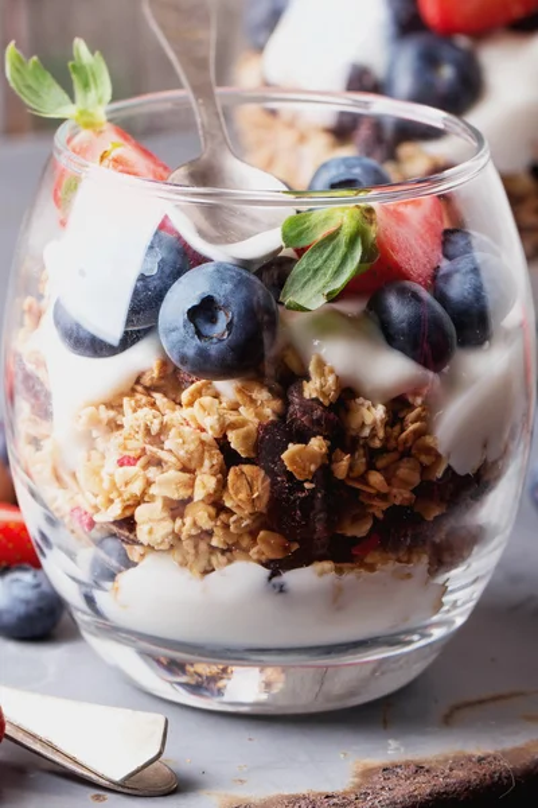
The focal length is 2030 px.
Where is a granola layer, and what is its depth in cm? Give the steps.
Pixel: (253, 469)
Edge pixels: (19, 436), (479, 497)
Span in pixels = √((479 - 19)² + (497 - 436)²) = 464 px
Actual span ≈ 6.6 cm
Distance = focal length × actual span / span in pixels = 2030 × 6.6 / 464 = 28.9 cm
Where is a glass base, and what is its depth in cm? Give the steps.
Pixel: (272, 678)
Edge pixels: (89, 643), (417, 675)
Span in pixels = √((417 - 89)² + (675 - 643)²) = 330 px
Actual span ≈ 5.1 cm
Distance = focal length × actual span / span in pixels = 2030 × 5.1 / 330 = 31.4 cm
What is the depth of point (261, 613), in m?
0.297
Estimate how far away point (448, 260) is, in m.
0.298
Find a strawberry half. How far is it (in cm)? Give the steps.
Pixel: (84, 115)
Edge pixels: (12, 42), (156, 179)
Span in pixels = √((156 - 12)² + (179 - 42)²) = 199 px
Actual span ≈ 3.1 cm
Distance = focal length × actual span / span in pixels = 2030 × 3.1 / 199 = 31.6 cm
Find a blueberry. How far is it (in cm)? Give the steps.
Pixel: (218, 322)
Edge pixels: (160, 338), (276, 305)
Span in pixels = √((276 - 160)² + (338 - 305)²) = 121 px
Actual span ≈ 1.7 cm
Distance = focal length × actual span / span in pixels = 2030 × 1.7 / 121 = 28.5 cm
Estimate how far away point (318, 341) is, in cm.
28.4
